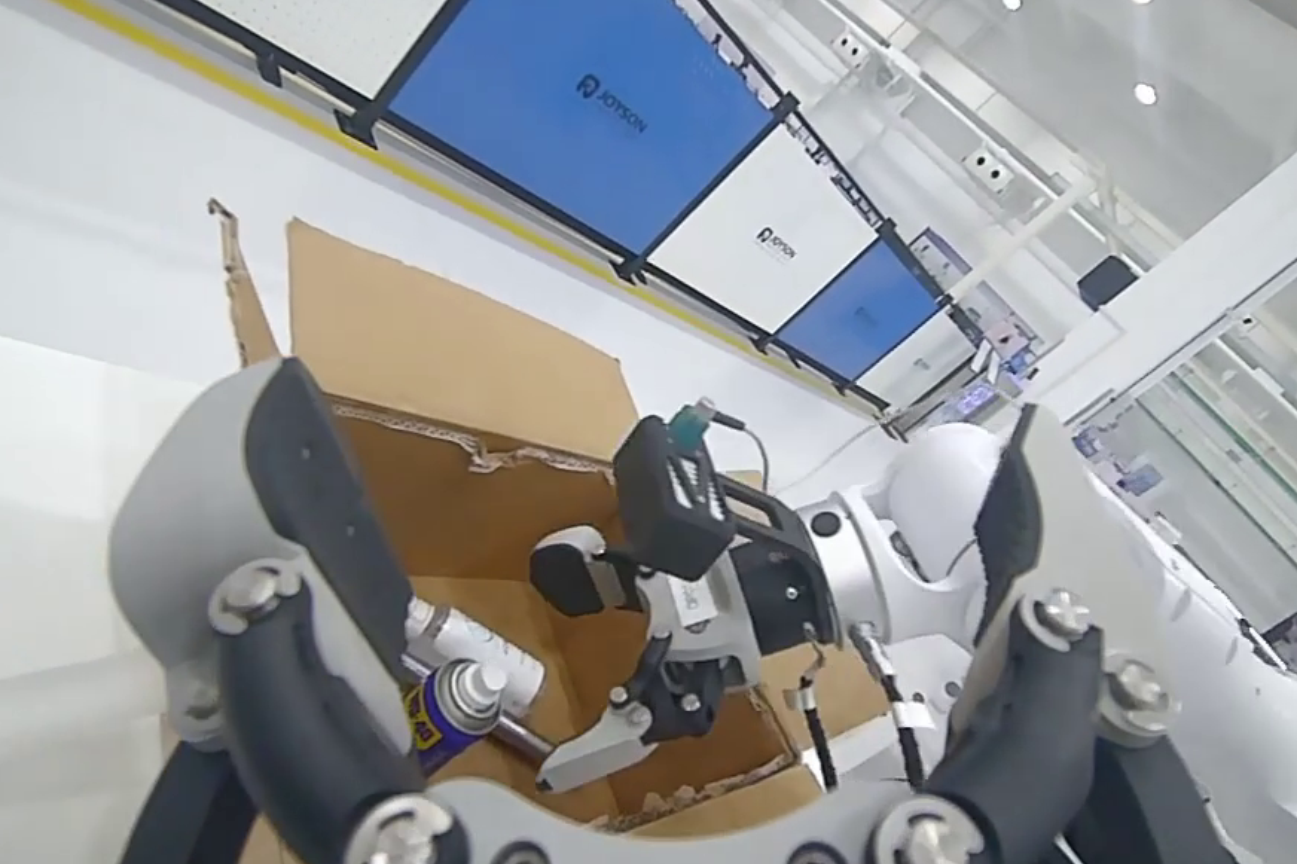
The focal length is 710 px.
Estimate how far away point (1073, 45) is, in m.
7.749
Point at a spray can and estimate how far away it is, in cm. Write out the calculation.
Pixel: (452, 707)
Edges: (429, 675), (476, 741)
Size in pixels = sqrt((476 - 429)**2 + (741 - 675)**2) = 81 px
Real size ~ 4.2 cm
Distance from the camera = focal length * real size / size in pixels = 710 * 4.2 / 81 = 36.8 cm
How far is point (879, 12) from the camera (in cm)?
784.2
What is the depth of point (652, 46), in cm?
270.4
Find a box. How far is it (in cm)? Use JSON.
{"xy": [479, 424], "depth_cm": 44.6}
